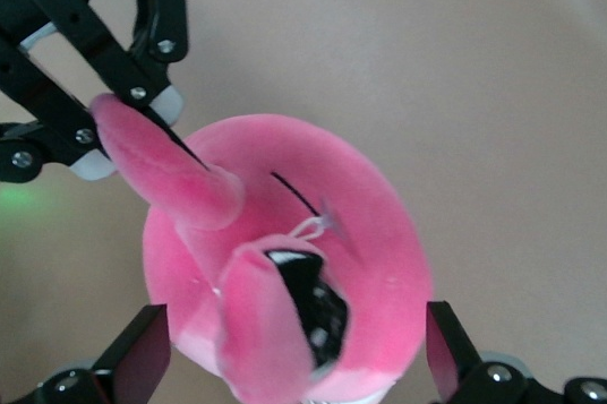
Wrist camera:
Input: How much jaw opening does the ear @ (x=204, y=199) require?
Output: 2.3 cm
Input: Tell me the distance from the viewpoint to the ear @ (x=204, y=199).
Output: 17.6 cm
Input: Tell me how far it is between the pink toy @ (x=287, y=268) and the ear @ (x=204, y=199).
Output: 4.3 cm
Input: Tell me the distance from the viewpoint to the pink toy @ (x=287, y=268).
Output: 17.1 cm
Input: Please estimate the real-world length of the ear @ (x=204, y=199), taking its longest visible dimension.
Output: 6.4 cm
